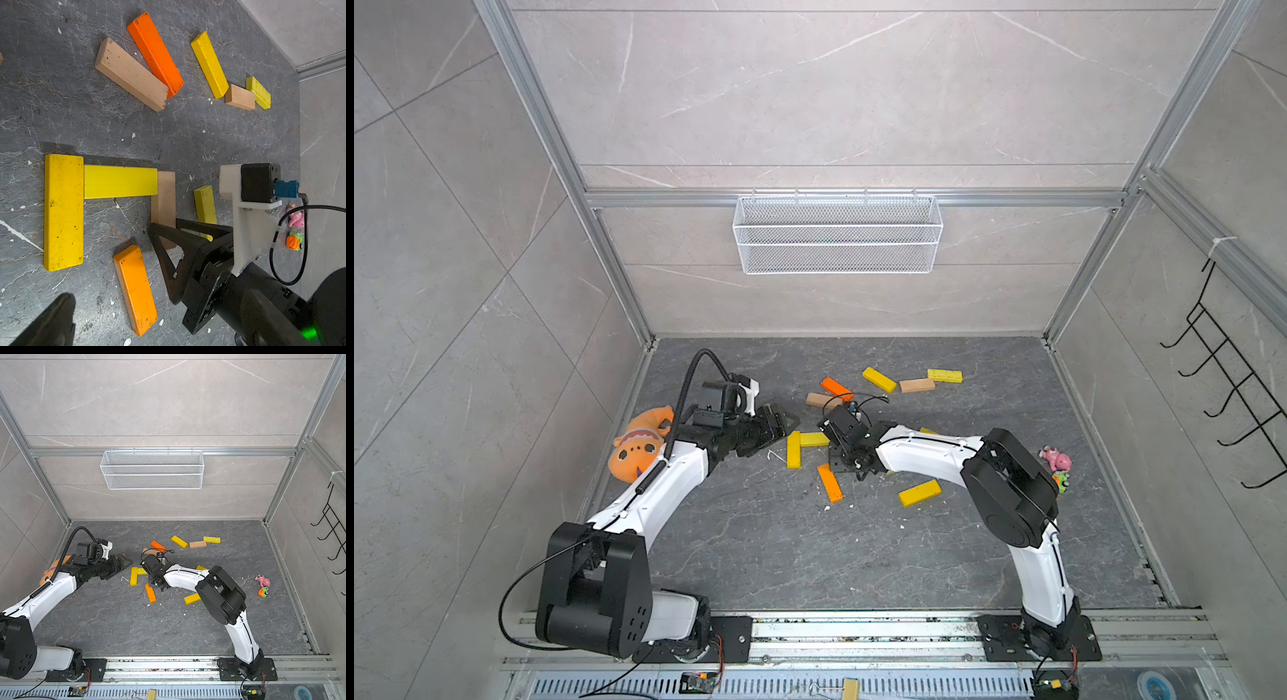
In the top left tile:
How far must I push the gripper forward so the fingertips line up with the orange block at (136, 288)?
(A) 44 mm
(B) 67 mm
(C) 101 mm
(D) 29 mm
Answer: (C) 101 mm
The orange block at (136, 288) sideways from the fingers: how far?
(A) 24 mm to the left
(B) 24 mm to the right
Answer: (A) 24 mm to the left
